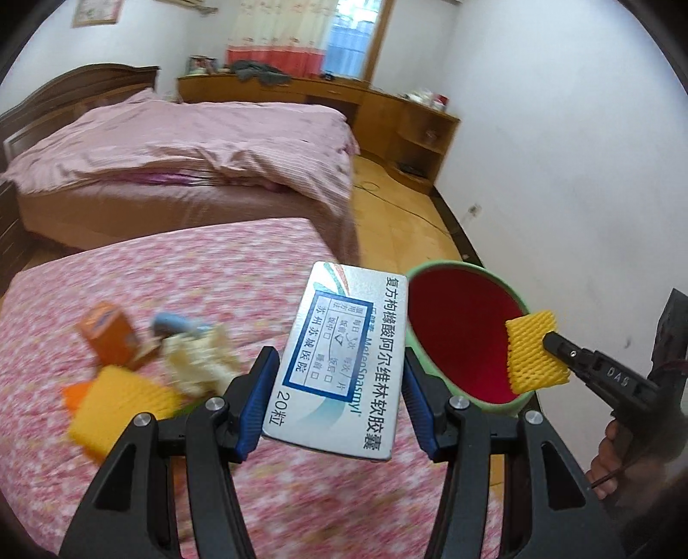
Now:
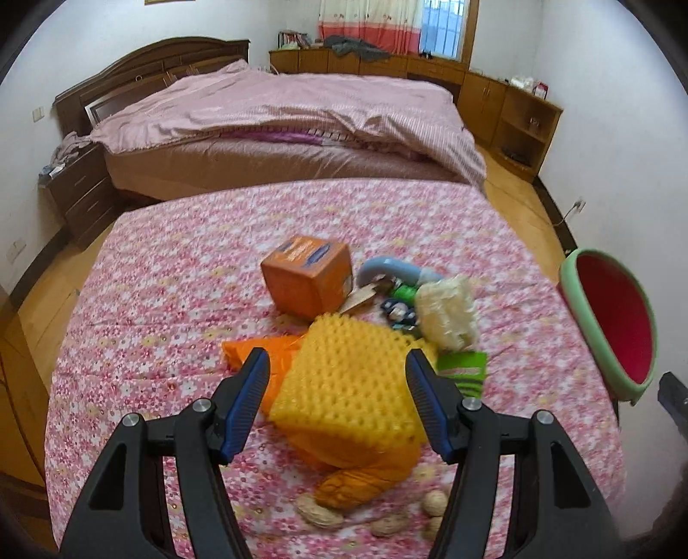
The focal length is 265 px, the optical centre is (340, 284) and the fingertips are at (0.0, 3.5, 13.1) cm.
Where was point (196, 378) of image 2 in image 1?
[54, 414]
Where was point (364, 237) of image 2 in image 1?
[169, 290]
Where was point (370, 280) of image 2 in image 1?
[158, 332]
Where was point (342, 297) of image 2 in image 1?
[128, 350]
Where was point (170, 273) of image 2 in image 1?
[41, 332]
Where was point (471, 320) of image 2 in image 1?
[207, 370]
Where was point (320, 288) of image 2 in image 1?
[103, 346]
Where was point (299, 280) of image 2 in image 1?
[90, 340]
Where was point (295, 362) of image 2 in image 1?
[85, 400]
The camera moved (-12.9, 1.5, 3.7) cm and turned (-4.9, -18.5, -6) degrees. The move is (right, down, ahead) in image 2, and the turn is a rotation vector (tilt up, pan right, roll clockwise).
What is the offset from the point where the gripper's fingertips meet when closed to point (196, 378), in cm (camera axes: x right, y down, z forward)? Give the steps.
Match in image 1: (54, 414)
Lens distortion: too large to triangulate
Depth: about 16.3 cm
Right of the camera: about -10.5 cm
Down from the camera: about 6.8 cm
From the fingertips = (right, down, depth) - fingertips = (-10.5, 6.8, 16.3) - (0.0, 3.5, 13.1) = (-10.5, 3.3, 3.2) cm
Between the fingers? no
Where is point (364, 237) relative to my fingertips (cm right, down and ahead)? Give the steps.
Match in image 1: (169, 290)
Lens distortion: too large to triangulate
Depth: about 26.9 cm
Right of the camera = (x - centre x) * depth / focal length = (364 - 340) * 26.9 / 265 = 2.4 cm
Down from the camera = (y - centre y) * depth / focal length = (237 - 284) * 26.9 / 265 = -4.8 cm
From the fingertips = (right, down, depth) - fingertips = (2.4, -4.8, 26.9) - (0.0, 3.5, 13.1) = (2.4, -8.3, 13.8) cm
Between the fingers? no
